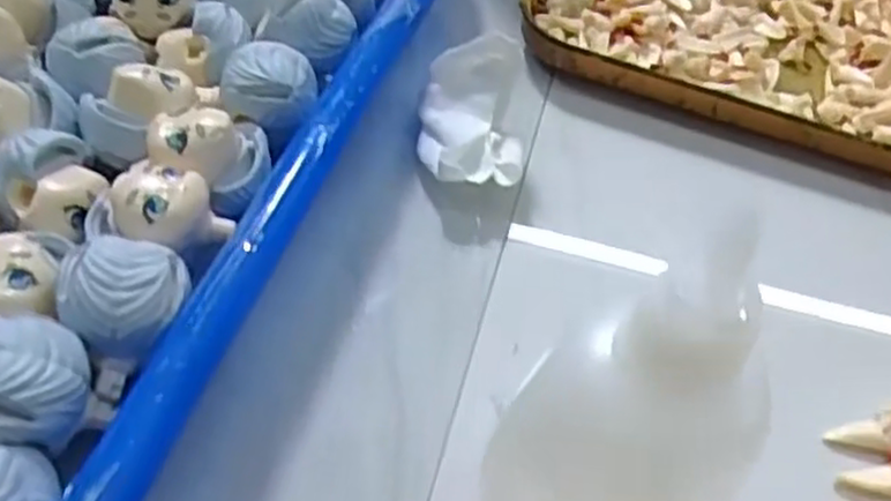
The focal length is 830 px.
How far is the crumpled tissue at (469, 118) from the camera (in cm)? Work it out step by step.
Opposite edges: (481, 35), (481, 184)
Real size ≈ 4.0 cm
Apparent size = 184 - 35 = 149 px
Depth = focal length · real size / apparent size = 830 · 4.0 / 149 = 22.3 cm
